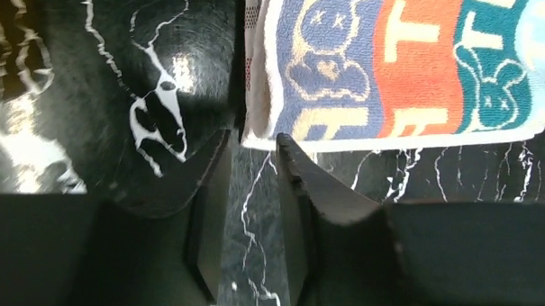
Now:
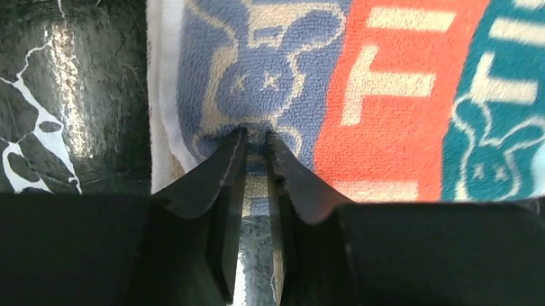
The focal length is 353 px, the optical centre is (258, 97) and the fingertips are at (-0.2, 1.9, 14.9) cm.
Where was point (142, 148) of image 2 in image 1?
[234, 106]
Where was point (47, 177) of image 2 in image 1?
[162, 129]
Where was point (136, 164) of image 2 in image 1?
[229, 118]
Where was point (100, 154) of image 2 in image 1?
[202, 110]
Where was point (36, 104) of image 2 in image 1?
[160, 67]
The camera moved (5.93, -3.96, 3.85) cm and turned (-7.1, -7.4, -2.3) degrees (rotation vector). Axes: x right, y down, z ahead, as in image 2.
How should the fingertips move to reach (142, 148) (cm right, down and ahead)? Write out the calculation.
Match in image 1: (234, 106)
Lens distortion: small
With the camera's turn undone = (234, 106) rotated by (7.1, 7.4, 2.3) degrees = (280, 62)
Parallax in x = 280 - 142 = 138 px
Pixels from centre = 280 - 258 = 22 px
Depth = (focal length * move right - pixels from centre * move ahead) / parallax = (353 * 5.93 - 22 * 3.85) / 138 = (2093.29 - 84.7) / 138 = 2008.59 / 138 = 14.6 cm
Right of the camera = (x - centre x) * depth / focal length = (142 - 258) * 14.6 / 353 = -4.8 cm
Down from the camera = (y - centre y) * depth / focal length = (148 - 97) * 14.6 / 353 = 2.1 cm
Offset = (right, down, depth) - fingertips = (-4.8, 2.1, 14.6) - (-0.2, 1.9, 14.9) = (-4.6, 0.2, -0.3) cm
Between the fingers? maybe
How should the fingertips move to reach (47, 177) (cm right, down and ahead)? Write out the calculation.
Match in image 1: (162, 129)
Lens distortion: small
With the camera's turn undone = (162, 129) rotated by (7.1, 7.4, 2.3) degrees = (210, 82)
Parallax in x = 210 - 47 = 163 px
Pixels from centre = 210 - 258 = -48 px
Depth = (focal length * move right - pixels from centre * move ahead) / parallax = (353 * 5.93 - (-48) * 3.85) / 163 = (2093.29 - (-184.8)) / 163 = 2278.09 / 163 = 14.0 cm
Right of the camera = (x - centre x) * depth / focal length = (47 - 258) * 14.0 / 353 = -8.4 cm
Down from the camera = (y - centre y) * depth / focal length = (177 - 97) * 14.0 / 353 = 3.2 cm
Offset = (right, down, depth) - fingertips = (-8.4, 3.2, 14.0) - (-0.2, 1.9, 14.9) = (-8.2, 1.3, -0.9) cm
Between the fingers? no
